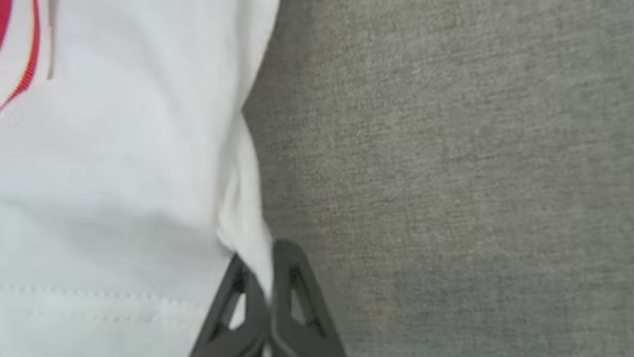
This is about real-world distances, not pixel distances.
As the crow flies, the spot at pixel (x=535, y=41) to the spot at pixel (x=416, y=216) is 4.6 centimeters.
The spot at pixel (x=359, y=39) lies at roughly 12.6 centimeters from the camera.
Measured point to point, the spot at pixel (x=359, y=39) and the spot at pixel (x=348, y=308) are 6.6 centimeters apart.
